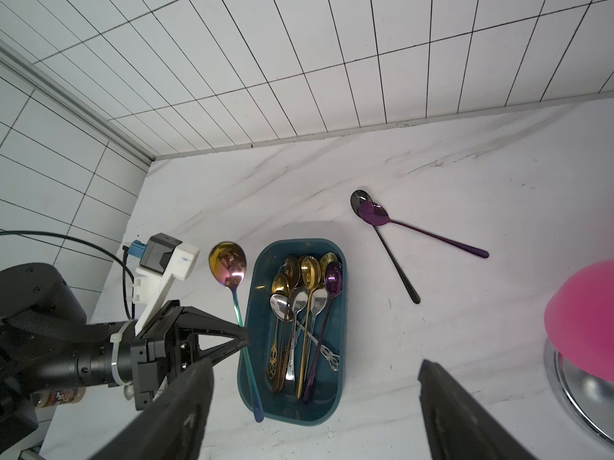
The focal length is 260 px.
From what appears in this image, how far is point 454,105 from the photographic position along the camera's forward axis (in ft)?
1.568

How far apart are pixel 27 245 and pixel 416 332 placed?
32.55 inches

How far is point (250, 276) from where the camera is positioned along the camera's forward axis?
53.0cm

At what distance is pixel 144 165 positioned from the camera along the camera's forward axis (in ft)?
2.752

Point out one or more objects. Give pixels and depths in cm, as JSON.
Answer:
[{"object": "rainbow spoon", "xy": [228, 263], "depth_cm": 30.6}, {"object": "storage box", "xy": [298, 413], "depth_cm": 36.6}]

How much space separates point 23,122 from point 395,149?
815 millimetres

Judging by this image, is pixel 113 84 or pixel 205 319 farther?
pixel 113 84

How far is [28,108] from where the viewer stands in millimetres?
598

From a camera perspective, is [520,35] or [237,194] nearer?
[520,35]

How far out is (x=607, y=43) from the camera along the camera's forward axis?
33.9 centimetres

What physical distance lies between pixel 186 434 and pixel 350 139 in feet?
1.795

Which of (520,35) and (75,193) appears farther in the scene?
(75,193)

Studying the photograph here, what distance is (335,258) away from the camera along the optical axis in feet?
1.430

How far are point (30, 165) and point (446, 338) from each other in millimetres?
907

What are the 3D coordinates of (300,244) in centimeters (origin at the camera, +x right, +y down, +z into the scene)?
(-1.1, 2.4, 44.6)

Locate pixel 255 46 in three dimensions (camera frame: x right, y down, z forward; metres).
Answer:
(-0.088, -0.298, 0.449)

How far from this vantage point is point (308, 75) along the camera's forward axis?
488mm

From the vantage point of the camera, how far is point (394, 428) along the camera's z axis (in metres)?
0.351
